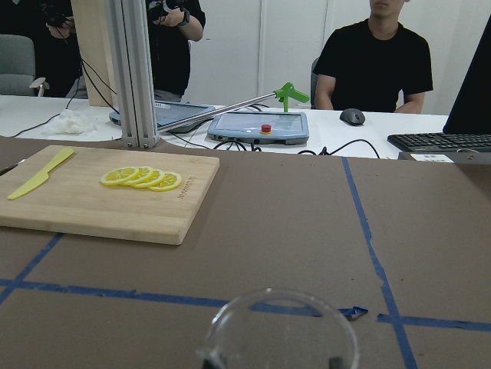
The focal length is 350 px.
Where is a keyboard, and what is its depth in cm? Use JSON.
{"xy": [418, 142], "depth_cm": 100.6}
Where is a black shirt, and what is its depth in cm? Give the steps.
Location: (370, 68)
Opposite edges: (318, 63), (431, 68)
Size in pixels = sqrt((431 - 318)^2 + (68 - 63)^2) = 113 px
True size ≈ 50.2 cm
Depth = focal length * true size / size in pixels = 350 * 50.2 / 113 = 155.5 cm
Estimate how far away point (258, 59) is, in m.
2.445
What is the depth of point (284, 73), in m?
2.480
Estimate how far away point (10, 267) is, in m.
0.398
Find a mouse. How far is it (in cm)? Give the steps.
Location: (351, 115)
Opposite edges: (340, 117), (364, 117)
Size in pixels = 364 - 340 = 24 px
True size ≈ 8.2 cm
Depth = focal length * true size / size in pixels = 350 * 8.2 / 24 = 119.6 cm
